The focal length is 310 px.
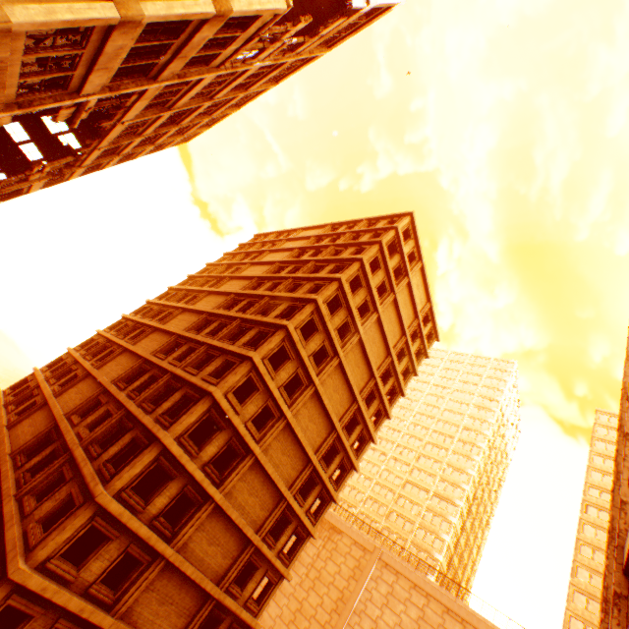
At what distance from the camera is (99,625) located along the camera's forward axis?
44.4ft

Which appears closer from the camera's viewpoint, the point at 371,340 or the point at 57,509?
the point at 57,509

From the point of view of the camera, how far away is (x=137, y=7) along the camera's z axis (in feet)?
26.0

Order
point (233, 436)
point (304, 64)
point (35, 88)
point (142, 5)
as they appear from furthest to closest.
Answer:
point (304, 64)
point (233, 436)
point (35, 88)
point (142, 5)

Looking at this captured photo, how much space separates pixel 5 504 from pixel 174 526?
7.67 meters

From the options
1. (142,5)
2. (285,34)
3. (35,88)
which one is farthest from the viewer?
(285,34)

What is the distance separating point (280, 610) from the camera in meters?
41.1

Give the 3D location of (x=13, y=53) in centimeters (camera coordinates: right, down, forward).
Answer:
(-722, -626, 754)

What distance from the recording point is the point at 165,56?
11.1 metres

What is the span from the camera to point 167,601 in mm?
16078

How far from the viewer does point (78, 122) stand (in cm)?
1357

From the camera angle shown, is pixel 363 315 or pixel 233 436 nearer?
pixel 233 436

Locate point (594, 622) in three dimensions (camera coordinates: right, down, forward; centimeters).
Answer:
(3301, 3637, 3712)

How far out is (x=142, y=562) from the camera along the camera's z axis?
1502cm

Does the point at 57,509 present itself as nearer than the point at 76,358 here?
Yes

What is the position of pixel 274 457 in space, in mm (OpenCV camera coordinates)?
(-2591, 9307, 20469)

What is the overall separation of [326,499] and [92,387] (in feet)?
64.2

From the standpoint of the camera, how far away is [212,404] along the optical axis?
16906 millimetres

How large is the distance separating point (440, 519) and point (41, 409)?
5635cm

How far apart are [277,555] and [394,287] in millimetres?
22463

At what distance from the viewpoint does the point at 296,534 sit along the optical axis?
23.9m

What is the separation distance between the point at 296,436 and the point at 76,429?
13.4 meters

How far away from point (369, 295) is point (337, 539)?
39386 millimetres
